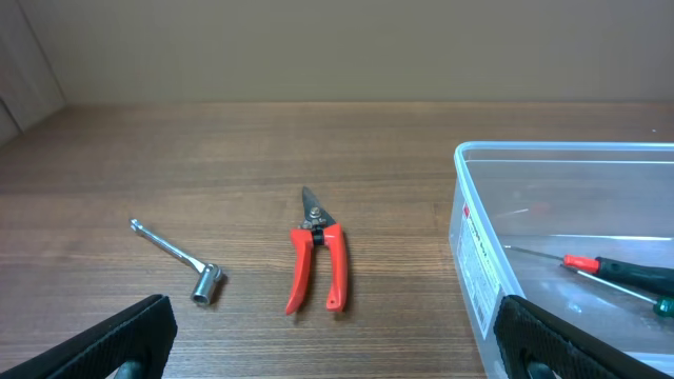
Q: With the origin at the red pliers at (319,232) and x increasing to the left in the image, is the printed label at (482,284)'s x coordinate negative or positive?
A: Negative.
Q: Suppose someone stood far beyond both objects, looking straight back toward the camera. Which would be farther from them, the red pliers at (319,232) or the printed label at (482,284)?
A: The printed label.
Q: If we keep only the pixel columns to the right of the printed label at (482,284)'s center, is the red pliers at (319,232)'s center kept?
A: No.
